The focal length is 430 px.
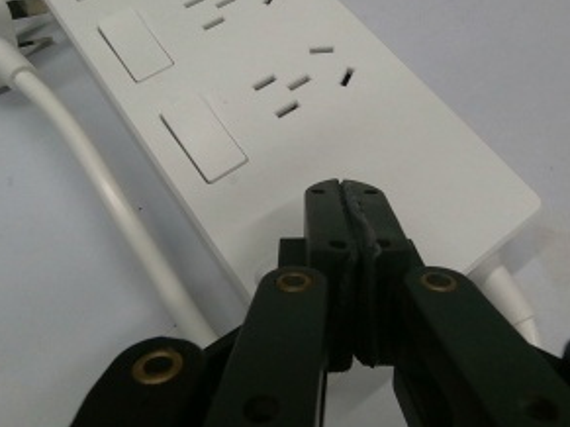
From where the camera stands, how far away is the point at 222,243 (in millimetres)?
116

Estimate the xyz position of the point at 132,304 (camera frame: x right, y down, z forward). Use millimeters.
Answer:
(-47, 28, 135)

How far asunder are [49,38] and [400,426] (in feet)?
0.63

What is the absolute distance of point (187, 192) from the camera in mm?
123

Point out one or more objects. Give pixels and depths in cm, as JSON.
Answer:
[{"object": "power strip", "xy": [308, 126], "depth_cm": 13.1}]

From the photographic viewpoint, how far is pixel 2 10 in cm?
14.7

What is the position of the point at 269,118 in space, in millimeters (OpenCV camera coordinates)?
(-5, -29, 132)

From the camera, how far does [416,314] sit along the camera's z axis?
0.07 metres

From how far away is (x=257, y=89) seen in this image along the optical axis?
0.454ft

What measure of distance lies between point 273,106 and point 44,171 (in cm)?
8.6

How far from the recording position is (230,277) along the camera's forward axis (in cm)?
11.4

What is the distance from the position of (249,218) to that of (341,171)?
0.03 m

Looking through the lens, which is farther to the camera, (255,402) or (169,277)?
(169,277)

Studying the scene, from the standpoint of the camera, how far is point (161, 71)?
14.0 cm

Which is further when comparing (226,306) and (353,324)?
(226,306)

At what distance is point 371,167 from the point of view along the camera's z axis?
0.12 m

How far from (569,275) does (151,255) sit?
134 millimetres
